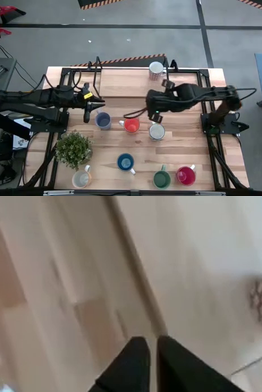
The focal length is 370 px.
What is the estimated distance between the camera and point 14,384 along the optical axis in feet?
1.20

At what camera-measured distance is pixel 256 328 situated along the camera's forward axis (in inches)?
16.84

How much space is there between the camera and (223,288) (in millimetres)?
420

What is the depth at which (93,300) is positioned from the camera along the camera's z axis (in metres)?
0.41

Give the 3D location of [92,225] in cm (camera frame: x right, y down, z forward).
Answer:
(-4.5, -7.8, 42.2)

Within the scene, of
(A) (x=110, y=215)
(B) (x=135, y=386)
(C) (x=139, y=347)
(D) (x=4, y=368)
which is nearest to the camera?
(B) (x=135, y=386)

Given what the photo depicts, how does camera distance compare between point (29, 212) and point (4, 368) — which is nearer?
point (4, 368)

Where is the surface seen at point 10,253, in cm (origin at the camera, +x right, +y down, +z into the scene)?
(-12.7, -4.3, 38.3)

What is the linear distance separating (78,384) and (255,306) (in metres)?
0.21

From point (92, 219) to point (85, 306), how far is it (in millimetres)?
102

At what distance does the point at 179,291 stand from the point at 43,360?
16.1 centimetres

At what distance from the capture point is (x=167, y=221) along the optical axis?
408 mm

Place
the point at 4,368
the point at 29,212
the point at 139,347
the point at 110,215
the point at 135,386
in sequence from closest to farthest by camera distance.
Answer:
the point at 135,386, the point at 139,347, the point at 4,368, the point at 29,212, the point at 110,215

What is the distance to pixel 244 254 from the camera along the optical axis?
43.9 centimetres

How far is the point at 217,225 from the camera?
0.43 m

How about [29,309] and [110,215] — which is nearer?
[29,309]

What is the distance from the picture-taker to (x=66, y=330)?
1.289ft

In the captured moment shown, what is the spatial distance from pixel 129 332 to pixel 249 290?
0.15 meters

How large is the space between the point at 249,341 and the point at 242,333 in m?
0.01

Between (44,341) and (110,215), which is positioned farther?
(110,215)

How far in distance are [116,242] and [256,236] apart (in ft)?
0.56

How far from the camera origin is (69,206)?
0.42m

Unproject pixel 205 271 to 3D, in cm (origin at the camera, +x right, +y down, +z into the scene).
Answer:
(8.3, -2.6, 41.5)
